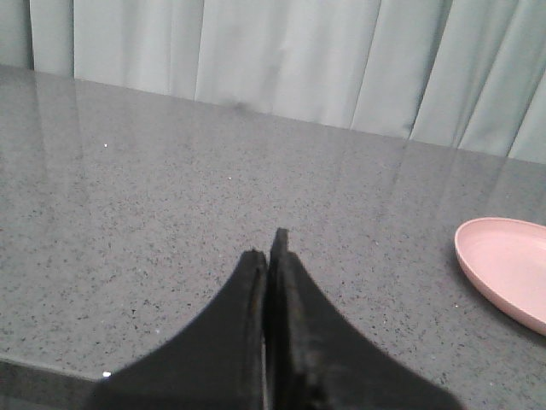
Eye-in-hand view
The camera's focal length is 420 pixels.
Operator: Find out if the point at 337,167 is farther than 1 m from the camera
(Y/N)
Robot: N
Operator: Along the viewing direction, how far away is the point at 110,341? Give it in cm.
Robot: 30.0 cm
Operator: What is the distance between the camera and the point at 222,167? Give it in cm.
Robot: 58.3 cm
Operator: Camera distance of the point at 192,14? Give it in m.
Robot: 0.777 m
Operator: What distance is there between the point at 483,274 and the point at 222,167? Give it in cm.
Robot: 34.4 cm
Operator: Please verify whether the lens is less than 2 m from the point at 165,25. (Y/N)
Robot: Y
